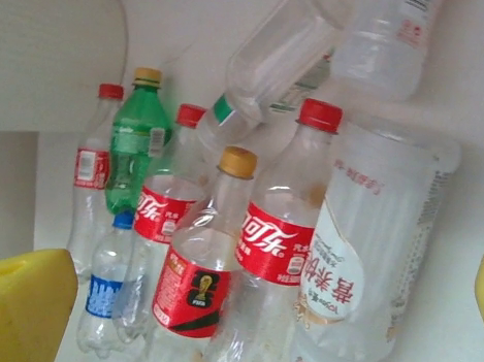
Which side of the red-capped bottle at column 250, row 339 would I tap, left or right as seen in the image, to move it closer to the green bottle at column 142, row 125? Answer in JSON.
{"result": "right"}
Which of the image's two halves, right or left, should you print if you want the green bottle at column 142, row 125 out of the print? Answer in JSON.
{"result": "right"}
